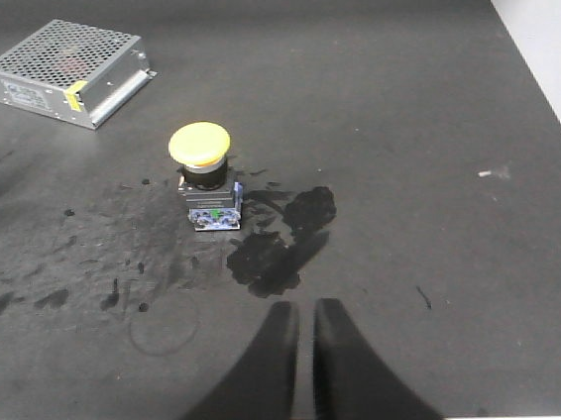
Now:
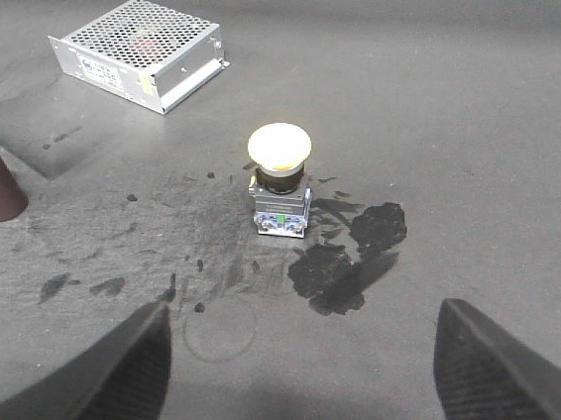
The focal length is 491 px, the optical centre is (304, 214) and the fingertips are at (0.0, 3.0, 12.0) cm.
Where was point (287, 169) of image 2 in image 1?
[209, 164]
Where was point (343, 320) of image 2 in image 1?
[281, 300]
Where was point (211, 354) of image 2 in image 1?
[157, 348]
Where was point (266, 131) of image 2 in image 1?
[185, 131]
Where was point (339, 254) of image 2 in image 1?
[274, 239]
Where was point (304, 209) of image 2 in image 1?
[235, 201]
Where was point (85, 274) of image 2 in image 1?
[29, 291]
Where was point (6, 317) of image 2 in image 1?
out of view
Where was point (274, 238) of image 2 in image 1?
[211, 233]
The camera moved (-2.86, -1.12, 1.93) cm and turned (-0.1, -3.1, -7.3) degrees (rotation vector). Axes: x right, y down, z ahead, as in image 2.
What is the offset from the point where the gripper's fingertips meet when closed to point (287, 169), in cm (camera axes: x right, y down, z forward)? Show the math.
Match in image 1: (209, 164)
Lens distortion: small
Corrected for the turn = (209, 164) rotated by (0.1, 3.1, 7.3) degrees = (243, 154)
Disparity in x = 243 - 287 = -44 px
Pixels from centre = 243 - 304 = -61 px
Depth = (focal length × move right - pixels from centre × move ahead) / disparity = (491 × (-2.86) - (-61) × 1.93) / (-44) = (-1404.26 - (-117.73)) / (-44) = -1286.53 / (-44) = 29.2 cm
Right of the camera = (x - centre x) × depth / focal length = (287 - 304) × 29.2 / 491 = -1.0 cm
Down from the camera = (y - centre y) × depth / focal length = (169 - 214) × 29.2 / 491 = -2.7 cm
Offset = (right, down, depth) - fingertips = (-1.0, -2.7, 29.2) - (0.0, 3.0, 12.0) = (-1.0, -5.7, 17.2) cm
Would closing now pinch that exact spot? no
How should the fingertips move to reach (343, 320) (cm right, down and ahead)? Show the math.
Match in image 1: (281, 300)
Lens distortion: small
Corrected for the turn = (281, 300) rotated by (0.1, 3.1, 7.3) degrees = (297, 297)
Disparity in x = 297 - 343 = -46 px
Pixels from centre = 297 - 304 = -7 px
Depth = (focal length × move right - pixels from centre × move ahead) / disparity = (491 × (-2.86) - (-7) × 1.93) / (-46) = (-1404.26 - (-13.51)) / (-46) = -1390.75 / (-46) = 30.2 cm
Right of the camera = (x - centre x) × depth / focal length = (343 - 304) × 30.2 / 491 = 2.4 cm
Down from the camera = (y - centre y) × depth / focal length = (320 - 214) × 30.2 / 491 = 6.5 cm
Offset = (right, down, depth) - fingertips = (2.4, 6.5, 30.2) - (0.0, 3.0, 12.0) = (2.4, 3.5, 18.2) cm
Would closing now pinch that exact spot? no
